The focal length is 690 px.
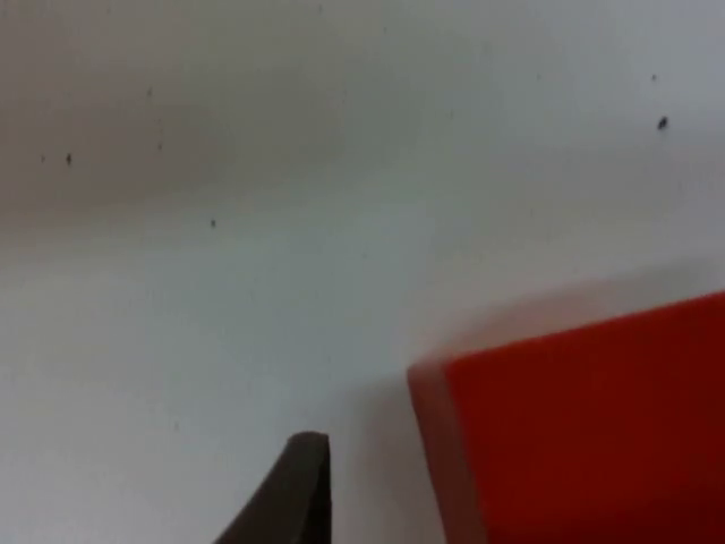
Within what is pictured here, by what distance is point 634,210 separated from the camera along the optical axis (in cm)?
16.2

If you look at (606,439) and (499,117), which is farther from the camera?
(499,117)

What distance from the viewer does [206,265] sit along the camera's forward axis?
153 mm

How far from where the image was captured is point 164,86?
0.158 m

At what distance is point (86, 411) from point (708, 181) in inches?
5.89

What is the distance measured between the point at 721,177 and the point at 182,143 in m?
0.125

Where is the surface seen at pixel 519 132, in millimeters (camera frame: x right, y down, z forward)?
(37, -37, 162)

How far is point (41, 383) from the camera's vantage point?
0.147 metres

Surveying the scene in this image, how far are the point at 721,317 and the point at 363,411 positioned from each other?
0.074m

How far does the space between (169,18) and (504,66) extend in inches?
3.10

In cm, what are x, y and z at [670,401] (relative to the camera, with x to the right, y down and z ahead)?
(4.6, 1.7, 10.4)

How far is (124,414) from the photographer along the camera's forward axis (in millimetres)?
148

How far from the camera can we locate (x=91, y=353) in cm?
14.9

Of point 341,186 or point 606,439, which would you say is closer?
point 606,439

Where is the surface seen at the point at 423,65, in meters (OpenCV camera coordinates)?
(0.014, -0.053, 0.163)

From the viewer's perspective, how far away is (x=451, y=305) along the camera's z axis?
0.156 metres

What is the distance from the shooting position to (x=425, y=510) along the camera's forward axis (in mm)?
149

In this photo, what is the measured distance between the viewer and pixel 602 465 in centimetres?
10.2

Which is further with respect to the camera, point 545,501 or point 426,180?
point 426,180

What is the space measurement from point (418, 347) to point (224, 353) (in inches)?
1.68
